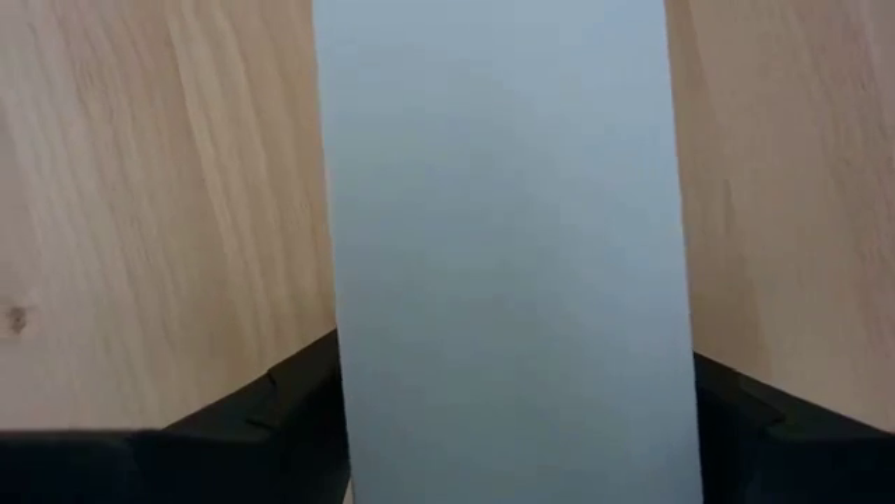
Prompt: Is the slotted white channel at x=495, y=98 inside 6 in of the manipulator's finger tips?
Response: Yes.

